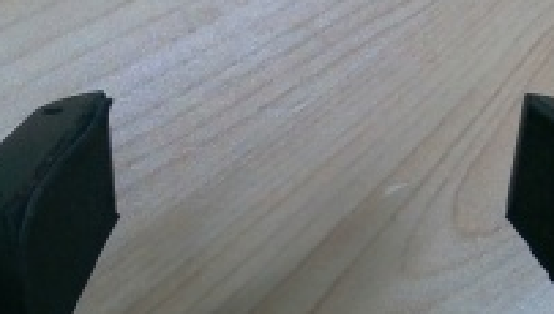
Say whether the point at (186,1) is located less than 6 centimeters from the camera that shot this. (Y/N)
N
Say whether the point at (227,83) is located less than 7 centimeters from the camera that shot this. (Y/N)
N
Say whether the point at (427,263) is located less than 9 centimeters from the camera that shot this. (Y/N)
N
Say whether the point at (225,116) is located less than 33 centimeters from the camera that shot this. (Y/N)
Y
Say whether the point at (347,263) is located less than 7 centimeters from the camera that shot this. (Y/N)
N
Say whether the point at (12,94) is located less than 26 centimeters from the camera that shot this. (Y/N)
Y
